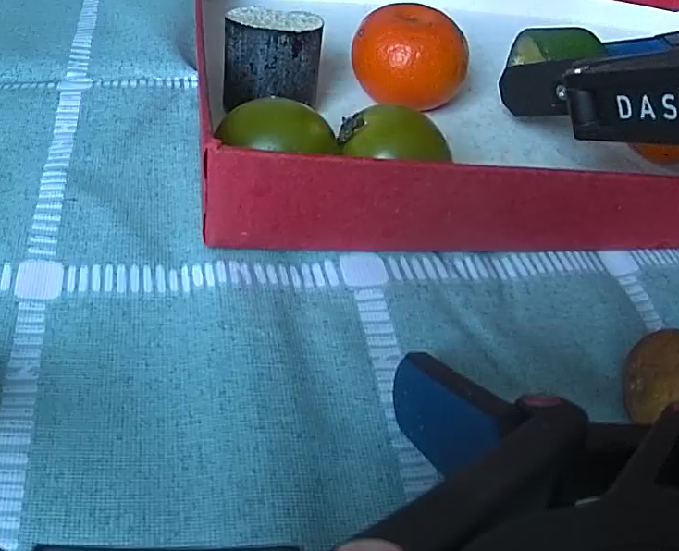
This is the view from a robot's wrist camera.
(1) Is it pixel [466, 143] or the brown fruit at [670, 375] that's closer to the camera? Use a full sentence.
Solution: Measured from the camera, the closer of pixel [466, 143] and the brown fruit at [670, 375] is the brown fruit at [670, 375].
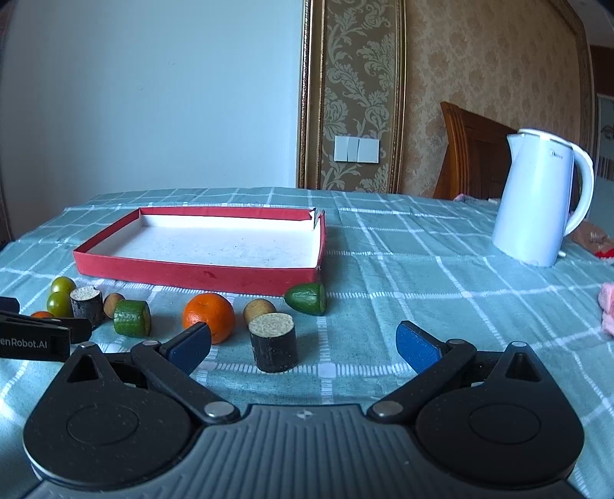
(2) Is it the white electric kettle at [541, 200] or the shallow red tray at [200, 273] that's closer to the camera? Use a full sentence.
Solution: Measured from the camera, the closer of the white electric kettle at [541, 200] and the shallow red tray at [200, 273] is the shallow red tray.
